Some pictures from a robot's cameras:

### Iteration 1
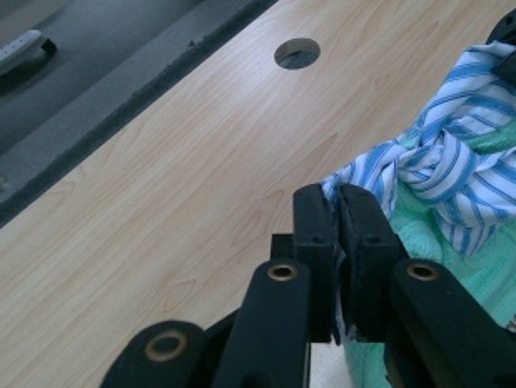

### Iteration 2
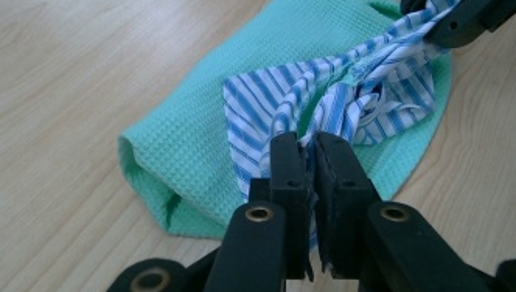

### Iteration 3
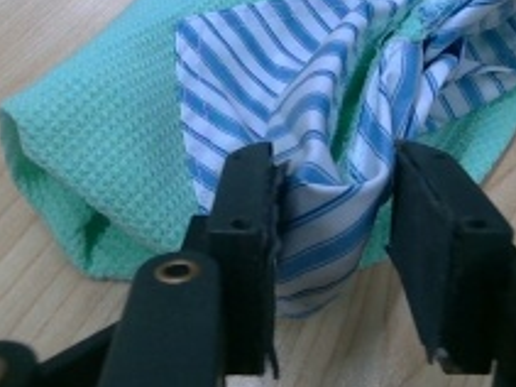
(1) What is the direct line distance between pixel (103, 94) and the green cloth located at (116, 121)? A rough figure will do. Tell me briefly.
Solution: Roughly 8 millimetres.
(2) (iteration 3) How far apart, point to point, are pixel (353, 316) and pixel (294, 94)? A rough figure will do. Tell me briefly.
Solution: Roughly 59 millimetres.
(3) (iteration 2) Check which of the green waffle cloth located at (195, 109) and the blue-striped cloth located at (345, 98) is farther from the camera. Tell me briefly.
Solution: That would be the green waffle cloth.
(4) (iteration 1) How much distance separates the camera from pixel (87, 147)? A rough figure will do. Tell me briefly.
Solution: Its depth is about 1262 millimetres.
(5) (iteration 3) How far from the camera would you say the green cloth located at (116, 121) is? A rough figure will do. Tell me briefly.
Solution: About 139 millimetres from the camera.
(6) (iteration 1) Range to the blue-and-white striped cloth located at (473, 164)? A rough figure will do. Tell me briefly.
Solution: It's 107 millimetres away.
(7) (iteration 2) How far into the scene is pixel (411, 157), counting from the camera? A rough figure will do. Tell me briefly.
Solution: The depth is 161 millimetres.
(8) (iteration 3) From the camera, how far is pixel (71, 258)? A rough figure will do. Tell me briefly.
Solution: Around 149 millimetres.
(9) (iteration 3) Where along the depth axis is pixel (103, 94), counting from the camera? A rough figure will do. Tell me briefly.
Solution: Estimated at 139 millimetres.
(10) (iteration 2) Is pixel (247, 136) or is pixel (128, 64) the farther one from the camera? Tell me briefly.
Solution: Pixel (128, 64) is more distant.
